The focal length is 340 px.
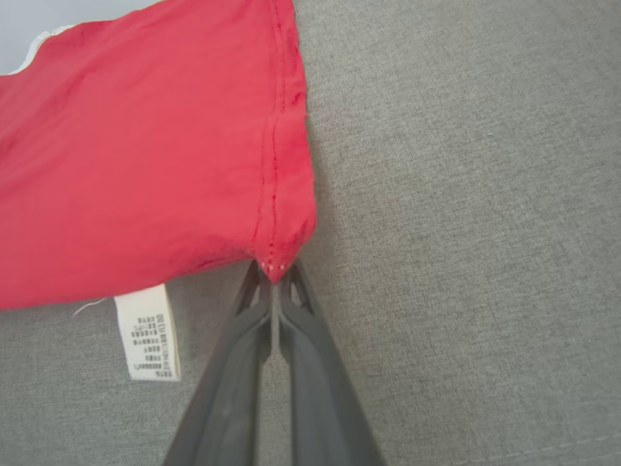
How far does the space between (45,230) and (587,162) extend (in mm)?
280

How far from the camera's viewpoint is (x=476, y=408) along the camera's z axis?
117 millimetres

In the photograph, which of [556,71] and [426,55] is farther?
[426,55]

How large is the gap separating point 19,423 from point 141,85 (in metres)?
0.22

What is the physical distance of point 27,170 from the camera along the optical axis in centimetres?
21.8

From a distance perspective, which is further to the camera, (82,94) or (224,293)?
(82,94)

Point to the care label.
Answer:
[148, 332]

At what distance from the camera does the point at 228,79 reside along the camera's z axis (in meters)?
0.22

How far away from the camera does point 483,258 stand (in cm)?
13.4

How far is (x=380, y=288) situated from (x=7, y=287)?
0.671ft

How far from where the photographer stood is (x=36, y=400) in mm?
152

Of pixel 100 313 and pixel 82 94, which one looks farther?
pixel 82 94

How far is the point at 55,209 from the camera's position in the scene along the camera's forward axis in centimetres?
19.9

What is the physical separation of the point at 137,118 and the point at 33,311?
0.14 m

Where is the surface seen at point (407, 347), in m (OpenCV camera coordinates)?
(0.038, 0.044, 0.129)

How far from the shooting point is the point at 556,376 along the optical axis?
0.375 ft

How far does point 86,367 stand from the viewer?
153 mm

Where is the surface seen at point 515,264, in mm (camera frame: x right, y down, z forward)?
(77, 12, 131)
